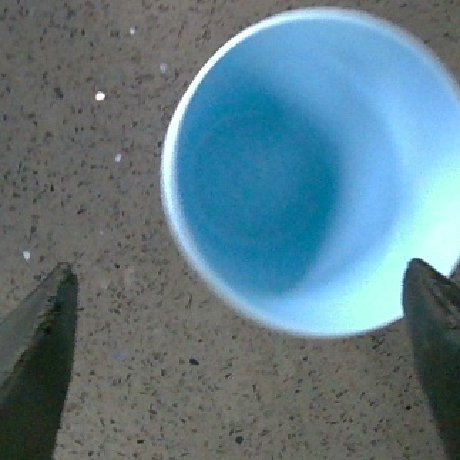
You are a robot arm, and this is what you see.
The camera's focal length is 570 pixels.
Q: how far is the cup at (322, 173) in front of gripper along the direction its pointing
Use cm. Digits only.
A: 11.7
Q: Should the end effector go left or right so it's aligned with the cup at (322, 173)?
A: right
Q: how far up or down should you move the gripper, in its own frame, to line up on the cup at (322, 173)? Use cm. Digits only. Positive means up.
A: -5.3
